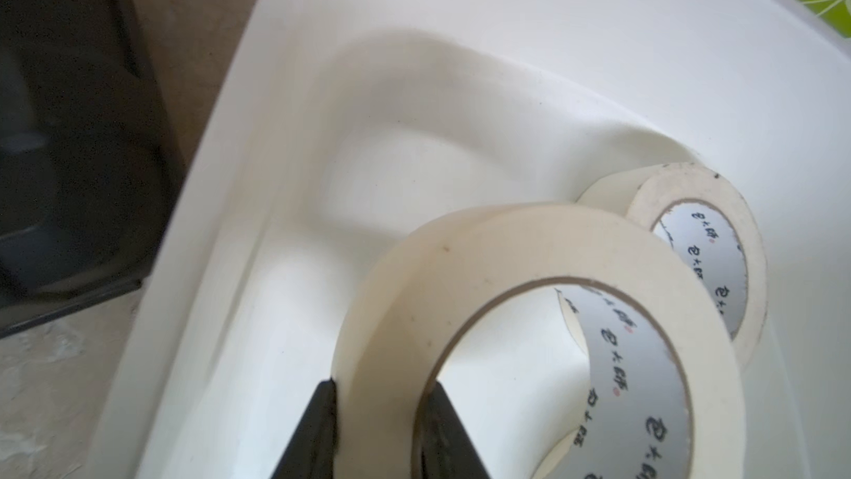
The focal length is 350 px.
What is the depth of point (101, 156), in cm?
8.7
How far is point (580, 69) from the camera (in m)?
0.184
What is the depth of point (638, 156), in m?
0.221
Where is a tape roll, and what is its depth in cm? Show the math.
Pixel: (676, 199)
Edge pixels: (632, 170), (766, 306)
Apparent size = √((766 − 632)² + (306 − 170)²) = 191 px
True size ≈ 11.1 cm
Distance = focal length × true size ÷ apparent size = 350 × 11.1 ÷ 191 = 20.3 cm
